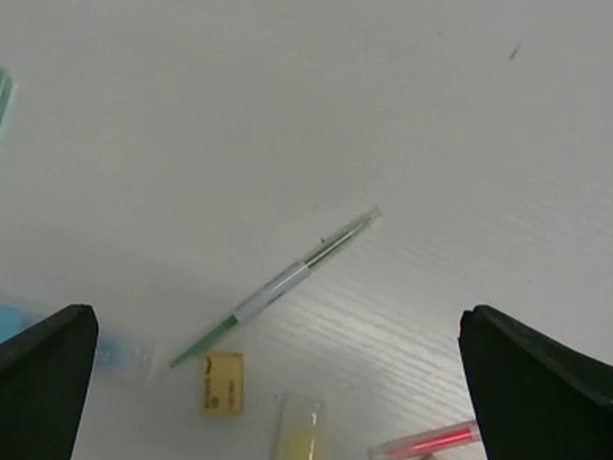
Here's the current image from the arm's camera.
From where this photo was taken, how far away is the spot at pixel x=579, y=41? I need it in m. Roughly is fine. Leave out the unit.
0.37
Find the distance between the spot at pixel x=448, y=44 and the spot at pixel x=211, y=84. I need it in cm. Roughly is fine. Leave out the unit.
15
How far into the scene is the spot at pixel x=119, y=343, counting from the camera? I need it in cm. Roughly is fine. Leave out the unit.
34
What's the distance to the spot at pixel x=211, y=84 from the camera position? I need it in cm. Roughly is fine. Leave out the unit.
37
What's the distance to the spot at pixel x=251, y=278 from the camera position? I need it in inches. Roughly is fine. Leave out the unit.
14
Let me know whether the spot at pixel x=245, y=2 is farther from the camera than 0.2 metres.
yep
